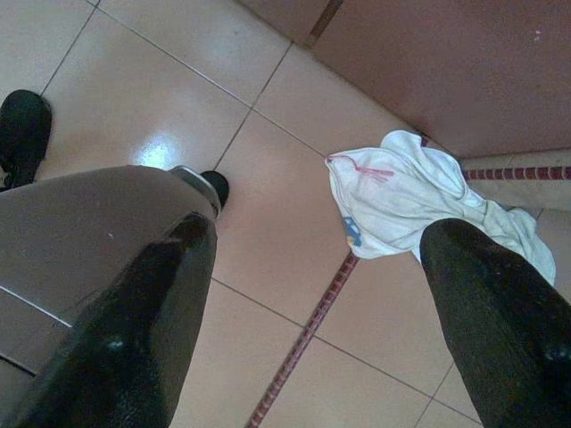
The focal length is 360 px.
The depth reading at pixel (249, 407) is 70.0 cm.
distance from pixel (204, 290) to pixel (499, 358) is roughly 6.7 cm
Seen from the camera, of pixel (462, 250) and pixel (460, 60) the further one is pixel (460, 60).
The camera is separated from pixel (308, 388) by 71.3 cm.
